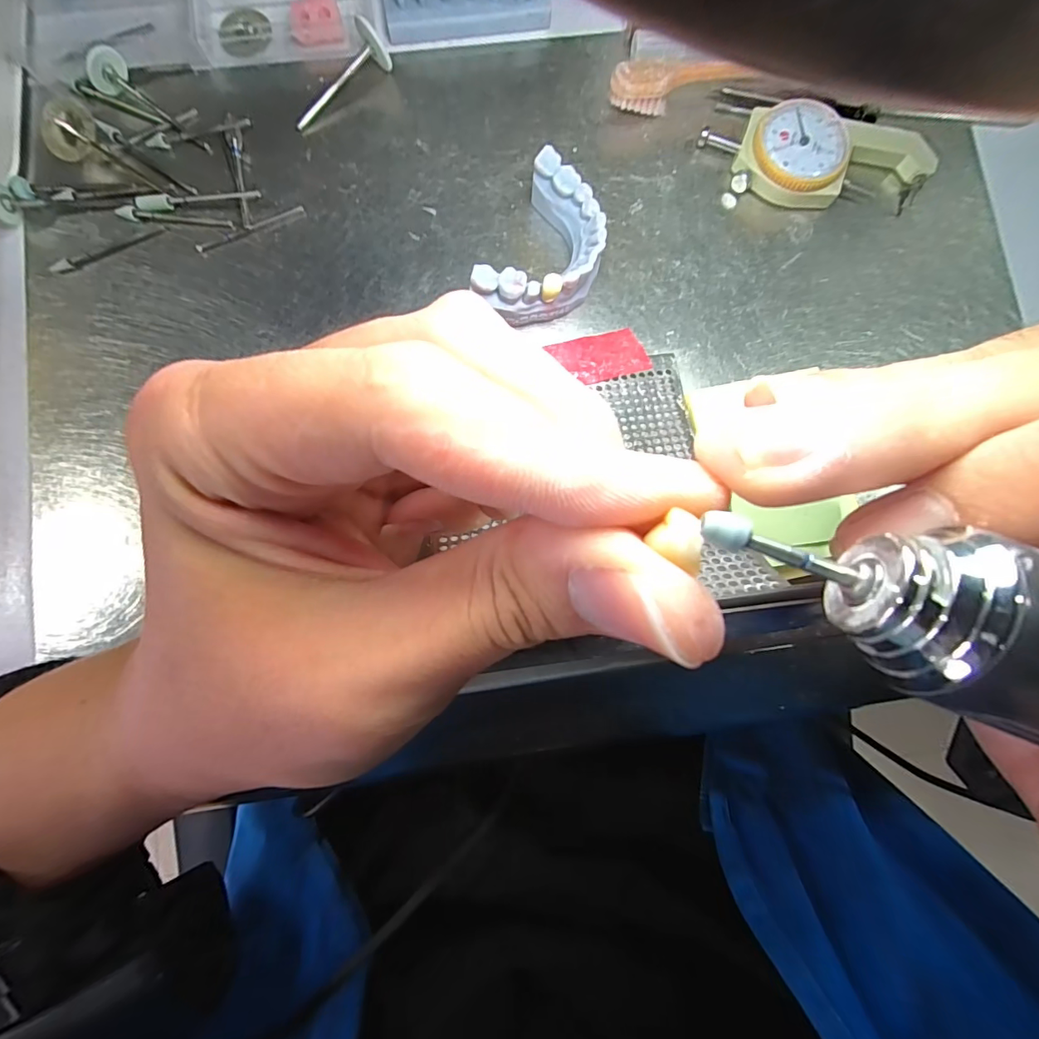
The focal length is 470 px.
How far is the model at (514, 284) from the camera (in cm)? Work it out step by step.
Edges: (586, 183), (508, 322)
True span: about 6.2 cm
Span in the image = sqrt((586 - 508)^2 + (322 - 183)^2) = 159 px
Distance from the camera = focal length * true span / span in the image = 470 * 6.2 / 159 = 18.3 cm
